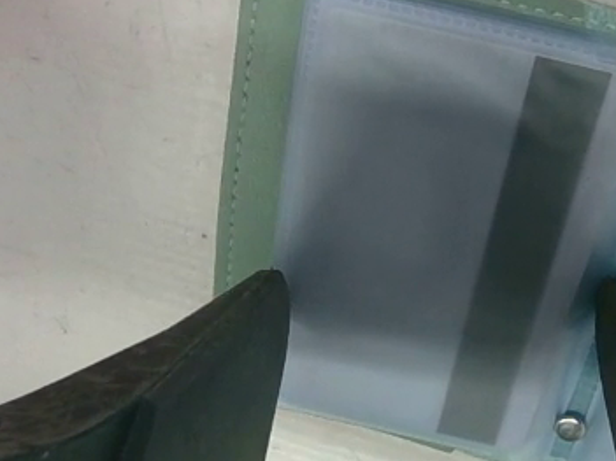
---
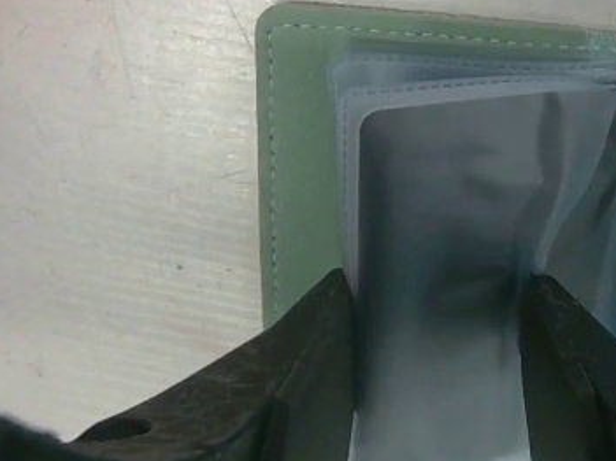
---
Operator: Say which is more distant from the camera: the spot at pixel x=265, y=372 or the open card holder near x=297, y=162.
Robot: The open card holder near x=297, y=162.
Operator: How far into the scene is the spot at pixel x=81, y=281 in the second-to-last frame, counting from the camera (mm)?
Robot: Around 186 mm.
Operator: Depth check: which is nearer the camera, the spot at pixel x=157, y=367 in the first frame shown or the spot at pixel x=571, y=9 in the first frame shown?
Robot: The spot at pixel x=157, y=367 in the first frame shown.
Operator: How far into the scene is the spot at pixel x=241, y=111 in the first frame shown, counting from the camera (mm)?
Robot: Around 151 mm.
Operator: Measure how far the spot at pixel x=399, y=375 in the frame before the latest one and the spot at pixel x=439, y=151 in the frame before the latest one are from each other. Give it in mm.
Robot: Around 51 mm.
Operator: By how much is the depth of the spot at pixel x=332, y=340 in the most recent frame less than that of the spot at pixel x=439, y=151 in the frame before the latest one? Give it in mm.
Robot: 26 mm.
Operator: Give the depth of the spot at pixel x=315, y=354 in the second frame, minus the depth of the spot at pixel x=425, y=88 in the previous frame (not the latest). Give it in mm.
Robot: -34 mm.
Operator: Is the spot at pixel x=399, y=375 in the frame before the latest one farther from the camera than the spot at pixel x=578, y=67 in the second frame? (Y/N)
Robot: Y.
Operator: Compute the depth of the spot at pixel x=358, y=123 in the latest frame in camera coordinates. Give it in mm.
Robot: Around 125 mm.
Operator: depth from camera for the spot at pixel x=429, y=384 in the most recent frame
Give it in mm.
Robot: Around 151 mm.
